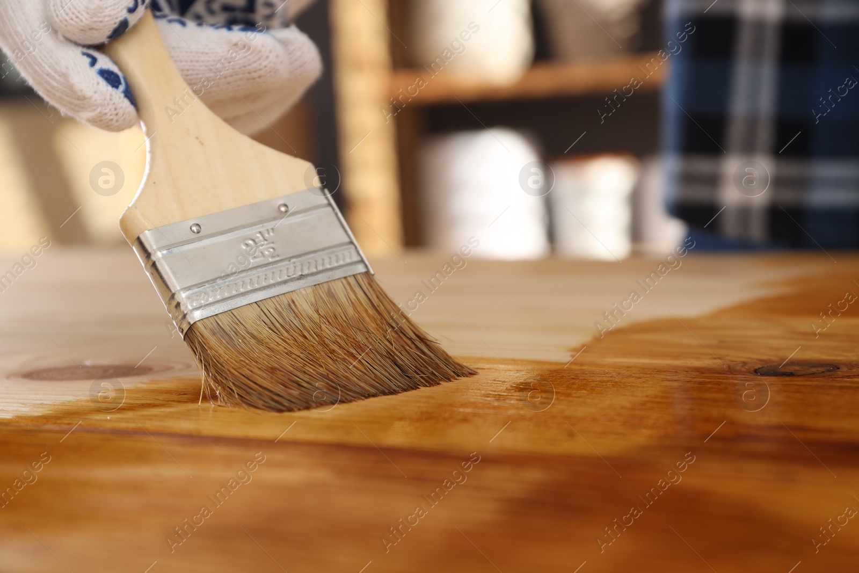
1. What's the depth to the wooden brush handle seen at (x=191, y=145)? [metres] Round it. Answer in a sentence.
Measured from the camera, the wooden brush handle seen at (x=191, y=145) is 0.35 metres away.
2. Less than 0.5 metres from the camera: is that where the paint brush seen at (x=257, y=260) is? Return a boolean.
true
